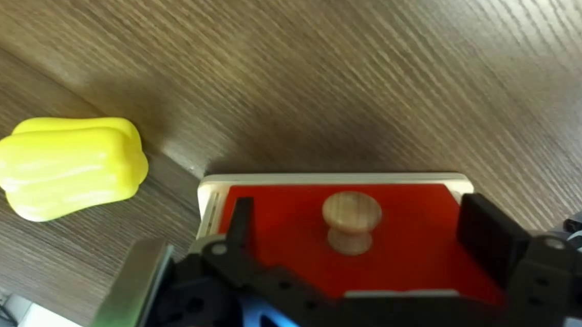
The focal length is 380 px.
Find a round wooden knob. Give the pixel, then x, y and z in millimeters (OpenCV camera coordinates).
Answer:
(352, 213), at (26, 22, 160)

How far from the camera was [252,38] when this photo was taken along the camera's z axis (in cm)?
18.0

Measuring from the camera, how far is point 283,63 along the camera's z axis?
7.29 inches

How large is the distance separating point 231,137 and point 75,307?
0.193 meters

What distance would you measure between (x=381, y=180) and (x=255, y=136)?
73 mm

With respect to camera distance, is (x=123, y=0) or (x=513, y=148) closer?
(x=123, y=0)

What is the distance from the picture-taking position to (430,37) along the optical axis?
0.578 ft

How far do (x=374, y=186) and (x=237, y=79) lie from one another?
0.298 feet

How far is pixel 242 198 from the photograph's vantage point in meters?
0.151

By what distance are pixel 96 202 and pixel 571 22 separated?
0.237 m

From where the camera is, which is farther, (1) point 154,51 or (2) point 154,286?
(1) point 154,51

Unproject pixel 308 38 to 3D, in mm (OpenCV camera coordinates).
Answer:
(8, -59, 179)

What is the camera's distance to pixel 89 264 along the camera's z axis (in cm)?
26.0

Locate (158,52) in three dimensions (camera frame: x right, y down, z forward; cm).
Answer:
(-6.5, -5.4, 18.6)

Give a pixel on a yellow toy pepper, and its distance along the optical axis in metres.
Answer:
(69, 168), 0.173 metres

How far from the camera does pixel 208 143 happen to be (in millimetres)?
209

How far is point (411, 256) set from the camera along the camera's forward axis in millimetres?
152

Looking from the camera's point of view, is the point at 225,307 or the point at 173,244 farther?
the point at 173,244

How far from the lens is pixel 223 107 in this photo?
19.8 cm
